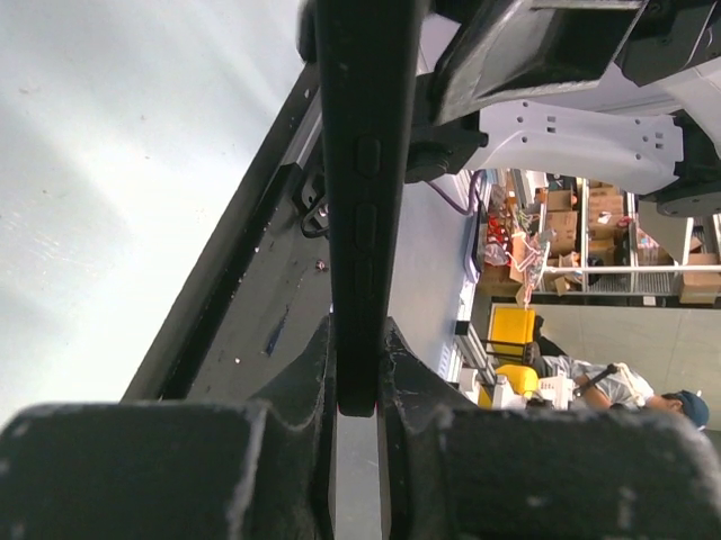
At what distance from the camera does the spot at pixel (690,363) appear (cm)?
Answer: Close to 408.1 cm.
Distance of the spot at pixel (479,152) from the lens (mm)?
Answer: About 389 mm from the camera.
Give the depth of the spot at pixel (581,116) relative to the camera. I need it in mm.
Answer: The depth is 401 mm.
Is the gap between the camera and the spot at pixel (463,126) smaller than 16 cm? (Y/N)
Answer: N
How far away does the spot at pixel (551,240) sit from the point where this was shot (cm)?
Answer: It's 425.7 cm away.
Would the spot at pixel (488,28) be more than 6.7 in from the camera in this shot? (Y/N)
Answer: N
